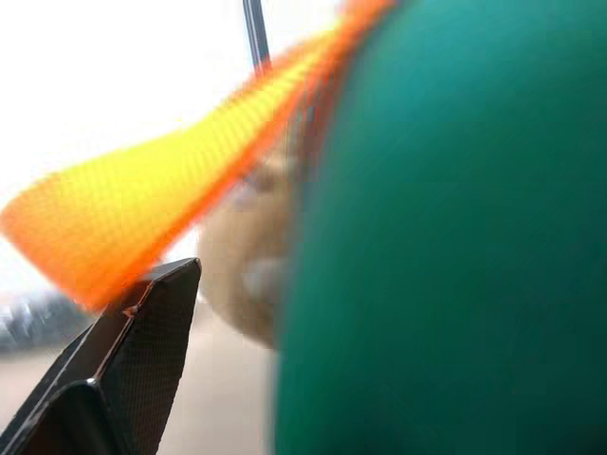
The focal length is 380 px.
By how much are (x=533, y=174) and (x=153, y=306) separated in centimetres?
6.5

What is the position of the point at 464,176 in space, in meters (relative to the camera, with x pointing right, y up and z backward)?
(0.023, 0.007, -0.051)

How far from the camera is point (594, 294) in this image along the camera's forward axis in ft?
0.15

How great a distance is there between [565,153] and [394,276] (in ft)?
0.09

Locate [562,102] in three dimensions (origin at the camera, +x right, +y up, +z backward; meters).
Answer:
(0.035, 0.016, -0.049)

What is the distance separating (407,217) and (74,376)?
0.182 ft

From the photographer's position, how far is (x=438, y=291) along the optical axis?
53 mm

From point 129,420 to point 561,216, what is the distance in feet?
0.24

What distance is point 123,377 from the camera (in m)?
0.06

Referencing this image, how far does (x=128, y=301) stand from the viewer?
0.219ft

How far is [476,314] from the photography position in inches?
2.02

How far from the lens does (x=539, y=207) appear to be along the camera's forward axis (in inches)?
1.92

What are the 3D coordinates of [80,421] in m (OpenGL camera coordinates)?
(-0.033, -0.030, -0.056)

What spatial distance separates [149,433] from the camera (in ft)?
0.22

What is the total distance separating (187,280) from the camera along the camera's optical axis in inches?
3.47

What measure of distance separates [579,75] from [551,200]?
19 millimetres

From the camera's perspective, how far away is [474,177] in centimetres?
5.1
